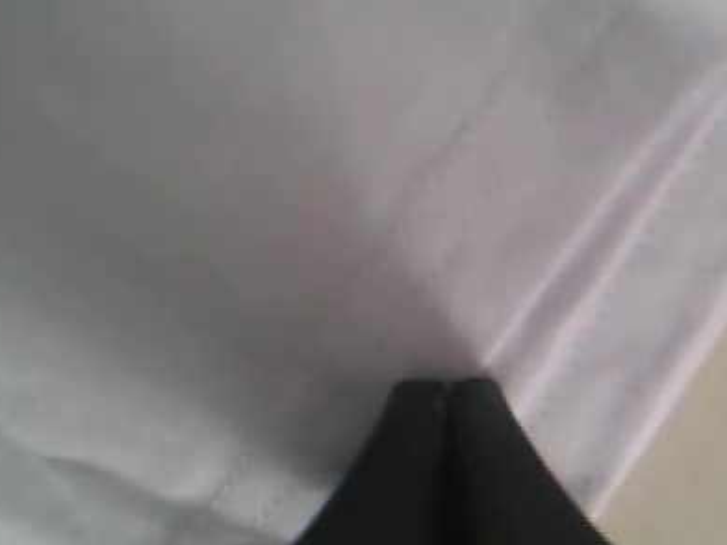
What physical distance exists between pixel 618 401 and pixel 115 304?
65mm

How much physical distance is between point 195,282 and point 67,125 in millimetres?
25

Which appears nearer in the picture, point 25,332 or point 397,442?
point 397,442

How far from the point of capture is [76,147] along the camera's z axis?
0.116m

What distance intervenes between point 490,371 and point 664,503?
1.12 inches

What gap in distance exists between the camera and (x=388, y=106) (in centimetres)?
11.0

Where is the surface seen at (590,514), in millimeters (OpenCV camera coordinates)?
(29, 31, 118)

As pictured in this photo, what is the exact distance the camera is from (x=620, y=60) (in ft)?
0.343

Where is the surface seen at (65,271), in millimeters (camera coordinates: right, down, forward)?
(-37, 0, 120)

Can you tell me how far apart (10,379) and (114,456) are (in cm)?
1.7

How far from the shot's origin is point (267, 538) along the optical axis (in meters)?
0.125

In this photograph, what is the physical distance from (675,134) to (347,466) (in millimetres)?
59

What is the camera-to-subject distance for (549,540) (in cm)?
8.1

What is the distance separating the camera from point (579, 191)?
108 millimetres

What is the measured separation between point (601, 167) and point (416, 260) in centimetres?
2.5

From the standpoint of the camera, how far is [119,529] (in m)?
0.128

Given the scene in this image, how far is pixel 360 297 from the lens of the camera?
0.380 feet

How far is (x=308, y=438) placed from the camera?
12.1cm

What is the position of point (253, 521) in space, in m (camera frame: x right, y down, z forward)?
(-0.014, 0.032, 0.125)
